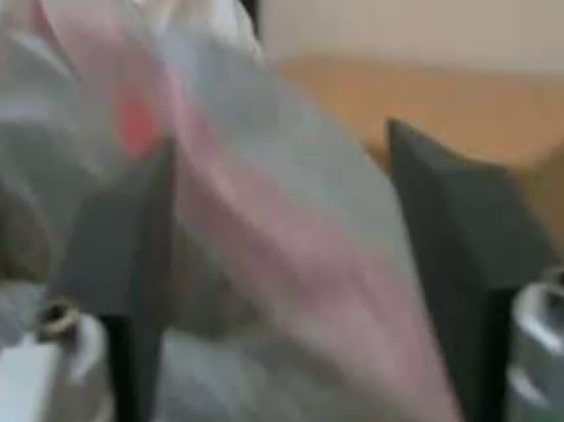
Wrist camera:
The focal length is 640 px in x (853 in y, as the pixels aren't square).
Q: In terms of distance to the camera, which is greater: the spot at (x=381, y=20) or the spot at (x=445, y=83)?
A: The spot at (x=381, y=20).
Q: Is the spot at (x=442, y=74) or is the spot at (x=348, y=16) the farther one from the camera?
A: The spot at (x=348, y=16).
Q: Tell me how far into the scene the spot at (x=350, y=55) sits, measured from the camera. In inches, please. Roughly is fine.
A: 33 inches.
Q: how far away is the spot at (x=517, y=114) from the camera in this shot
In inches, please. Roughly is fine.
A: 21 inches.
